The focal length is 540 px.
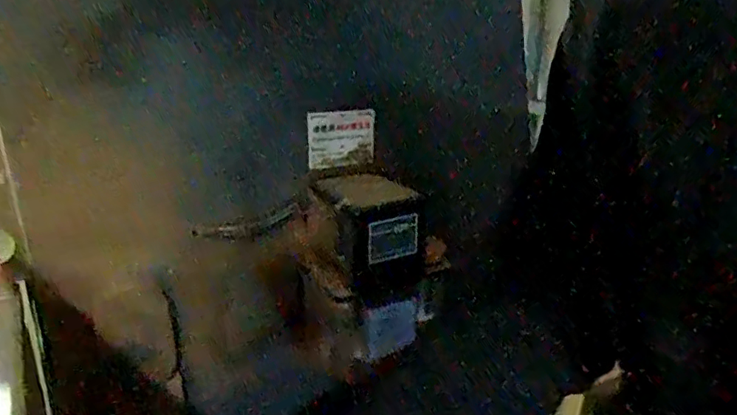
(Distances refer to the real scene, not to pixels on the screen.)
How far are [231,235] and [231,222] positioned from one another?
0.042ft

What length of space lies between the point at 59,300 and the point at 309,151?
0.275 m

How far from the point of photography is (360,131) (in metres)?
0.584

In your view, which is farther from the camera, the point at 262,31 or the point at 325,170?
the point at 325,170

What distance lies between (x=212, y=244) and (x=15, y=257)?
0.553ft

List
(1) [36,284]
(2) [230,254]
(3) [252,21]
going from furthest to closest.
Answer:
(2) [230,254]
(1) [36,284]
(3) [252,21]

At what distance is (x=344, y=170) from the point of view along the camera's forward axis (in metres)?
0.596

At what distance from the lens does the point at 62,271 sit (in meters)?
0.496

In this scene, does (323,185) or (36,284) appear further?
(323,185)

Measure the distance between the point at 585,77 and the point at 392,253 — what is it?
0.237m

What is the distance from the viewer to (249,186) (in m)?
0.539

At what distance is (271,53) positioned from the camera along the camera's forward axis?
375 mm

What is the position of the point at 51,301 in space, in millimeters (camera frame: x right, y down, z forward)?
(-294, 87, 505)

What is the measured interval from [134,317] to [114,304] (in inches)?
0.87

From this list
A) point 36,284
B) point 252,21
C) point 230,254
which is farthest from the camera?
point 230,254

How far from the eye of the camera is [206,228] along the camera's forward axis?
1.786ft

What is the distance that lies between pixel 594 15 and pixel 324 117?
10.18 inches

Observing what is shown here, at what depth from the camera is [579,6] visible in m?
0.439

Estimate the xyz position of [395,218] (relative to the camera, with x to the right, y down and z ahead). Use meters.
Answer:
(0.026, 0.010, 0.518)

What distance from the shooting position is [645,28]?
0.458 m

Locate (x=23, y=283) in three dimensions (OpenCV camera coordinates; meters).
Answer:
(-0.307, 0.067, 0.484)

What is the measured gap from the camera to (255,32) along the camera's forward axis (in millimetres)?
329

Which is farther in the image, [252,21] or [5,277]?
[5,277]
